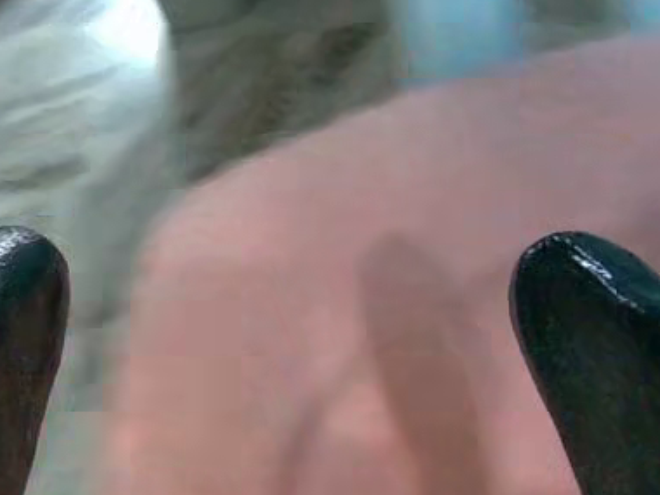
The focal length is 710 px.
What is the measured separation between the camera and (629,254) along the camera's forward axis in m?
0.10

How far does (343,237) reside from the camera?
220 mm

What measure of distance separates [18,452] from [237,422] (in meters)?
0.10

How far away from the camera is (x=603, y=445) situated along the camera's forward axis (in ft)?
0.28

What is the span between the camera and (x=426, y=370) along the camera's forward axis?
17.6 cm

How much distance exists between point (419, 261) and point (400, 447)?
0.06 metres

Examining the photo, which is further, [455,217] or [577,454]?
[455,217]

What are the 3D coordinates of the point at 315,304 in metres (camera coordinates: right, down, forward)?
(-0.005, 0.017, 0.202)

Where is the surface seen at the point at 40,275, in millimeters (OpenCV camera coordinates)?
(-38, 4, 88)

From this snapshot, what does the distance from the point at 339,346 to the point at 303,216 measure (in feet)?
0.20

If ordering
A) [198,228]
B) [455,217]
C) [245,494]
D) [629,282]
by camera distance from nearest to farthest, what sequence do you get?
1. [629,282]
2. [245,494]
3. [455,217]
4. [198,228]

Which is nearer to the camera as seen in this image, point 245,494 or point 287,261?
point 245,494

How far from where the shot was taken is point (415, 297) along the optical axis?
0.19 m

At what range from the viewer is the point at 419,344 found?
0.593 feet

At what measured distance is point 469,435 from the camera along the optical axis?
0.533ft

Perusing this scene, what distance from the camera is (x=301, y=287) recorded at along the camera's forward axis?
0.21 meters

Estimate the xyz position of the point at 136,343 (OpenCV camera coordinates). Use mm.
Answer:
(-61, 31, 218)

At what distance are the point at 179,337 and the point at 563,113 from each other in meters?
0.14

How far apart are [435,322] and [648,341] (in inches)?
4.15

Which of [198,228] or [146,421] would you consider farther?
[198,228]

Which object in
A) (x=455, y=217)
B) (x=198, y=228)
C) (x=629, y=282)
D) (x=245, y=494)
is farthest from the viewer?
(x=198, y=228)

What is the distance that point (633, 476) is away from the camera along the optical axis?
0.260 feet

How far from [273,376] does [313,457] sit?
0.088 ft
